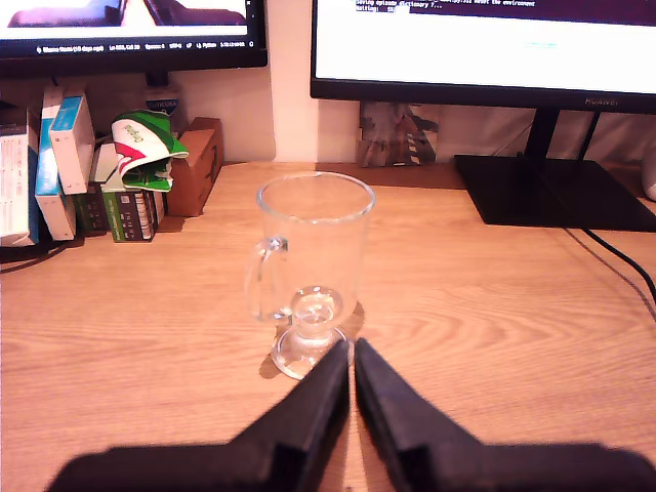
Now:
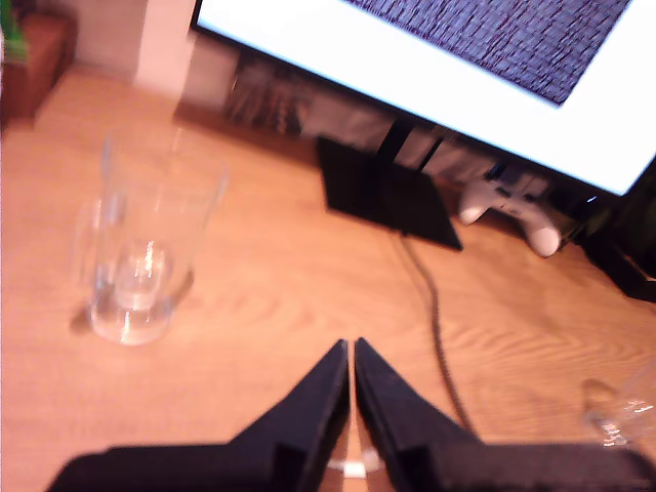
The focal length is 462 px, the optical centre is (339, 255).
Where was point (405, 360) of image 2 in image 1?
[638, 361]
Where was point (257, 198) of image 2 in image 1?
[408, 227]
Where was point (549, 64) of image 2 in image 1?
out of view
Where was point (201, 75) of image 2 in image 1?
[330, 136]
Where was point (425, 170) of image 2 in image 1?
[588, 157]
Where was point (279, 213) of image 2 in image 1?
[434, 236]
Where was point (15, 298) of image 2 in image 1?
[209, 355]
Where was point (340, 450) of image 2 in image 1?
on the gripper
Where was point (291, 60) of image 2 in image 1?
[410, 83]
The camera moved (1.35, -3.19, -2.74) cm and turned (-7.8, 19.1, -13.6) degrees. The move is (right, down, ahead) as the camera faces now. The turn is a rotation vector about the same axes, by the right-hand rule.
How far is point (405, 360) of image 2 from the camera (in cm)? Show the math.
Same point in image 1: (638, 361)
Lens distortion: small
Corrected for the turn = (638, 361) rotated by (7.8, -19.1, 13.6) degrees = (429, 327)
Shift in y = 327 - 360 = -33 px
Pixels from centre = 327 - 255 = 72 px
Depth = (focal length * move down - pixels from centre * move ahead) / shift = (462 * (-3.19) - 72 * (-2.74)) / (-33) = (-1473.78 - (-197.28)) / (-33) = -1276.5 / (-33) = 38.7 cm
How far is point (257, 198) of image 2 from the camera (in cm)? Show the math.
Same point in image 1: (408, 227)
Lens distortion: small
Corrected for the turn = (408, 227) rotated by (7.8, -19.1, 13.6) degrees = (266, 162)
Shift in y = 162 - 198 = -36 px
Pixels from centre = 162 - 255 = -93 px
Depth = (focal length * move down - pixels from centre * move ahead) / shift = (462 * (-3.19) - (-93) * (-2.74)) / (-36) = (-1473.78 - 254.82) / (-36) = -1728.6 / (-36) = 48.0 cm
